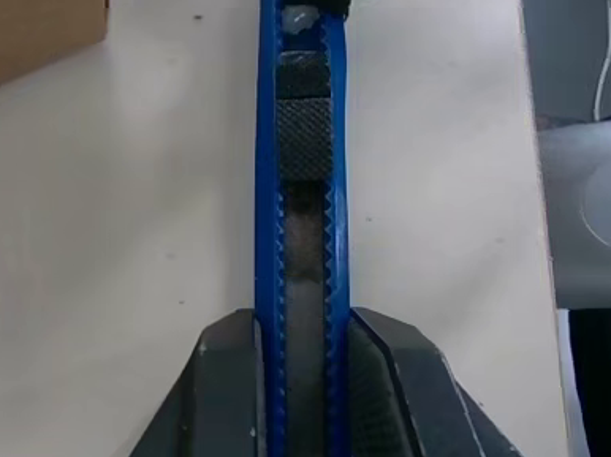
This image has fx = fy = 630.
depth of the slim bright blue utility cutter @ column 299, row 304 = 4in
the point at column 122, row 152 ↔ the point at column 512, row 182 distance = 3in
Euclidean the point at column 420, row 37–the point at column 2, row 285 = 4in
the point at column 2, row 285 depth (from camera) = 4in
